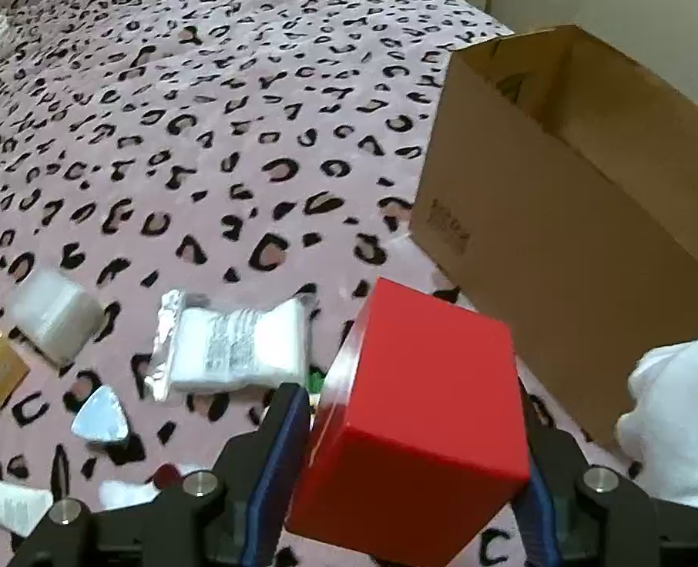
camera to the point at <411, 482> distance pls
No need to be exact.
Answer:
3 inches
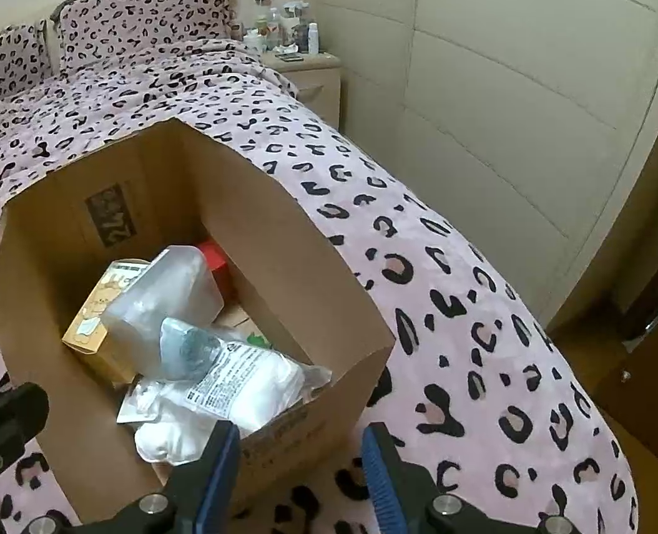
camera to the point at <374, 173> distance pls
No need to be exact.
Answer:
22 inches
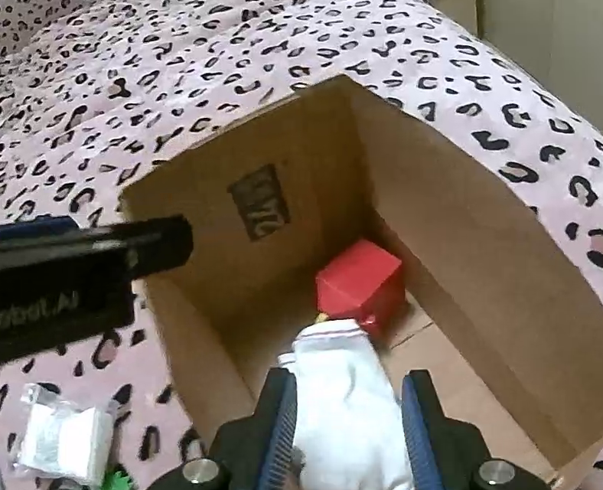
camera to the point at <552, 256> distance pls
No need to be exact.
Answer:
7 inches
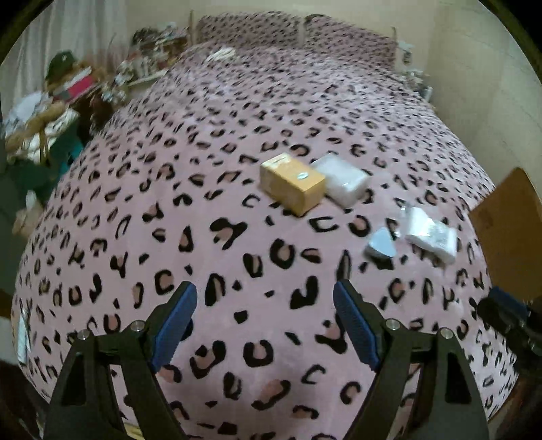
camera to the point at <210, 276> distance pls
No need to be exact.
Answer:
9 inches
